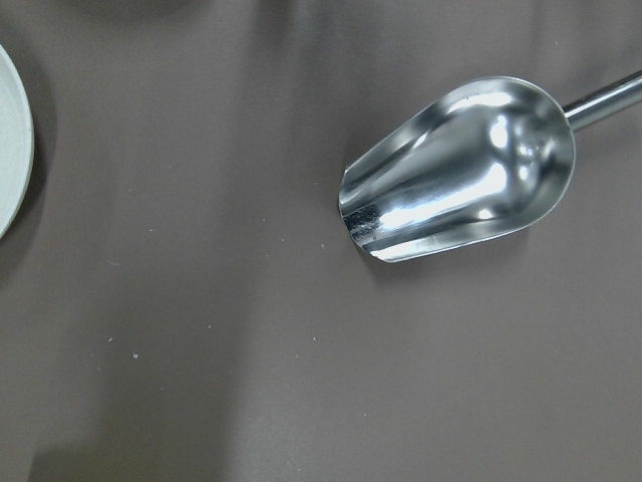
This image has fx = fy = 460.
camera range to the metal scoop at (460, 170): 29.4 centimeters
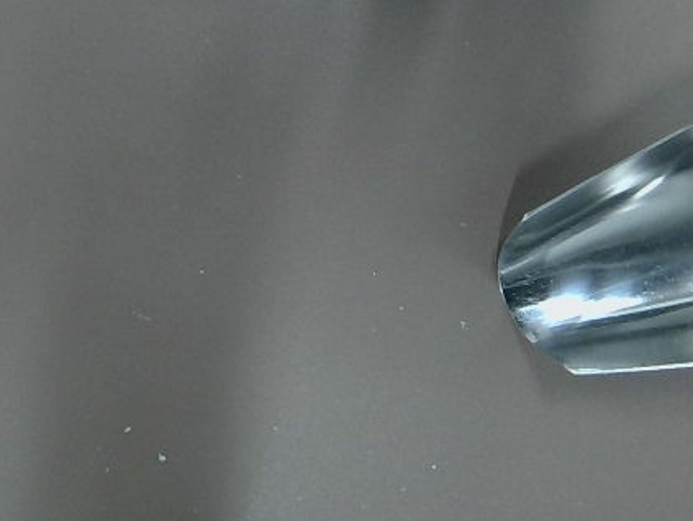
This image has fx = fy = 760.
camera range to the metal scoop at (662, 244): 31.0 centimeters
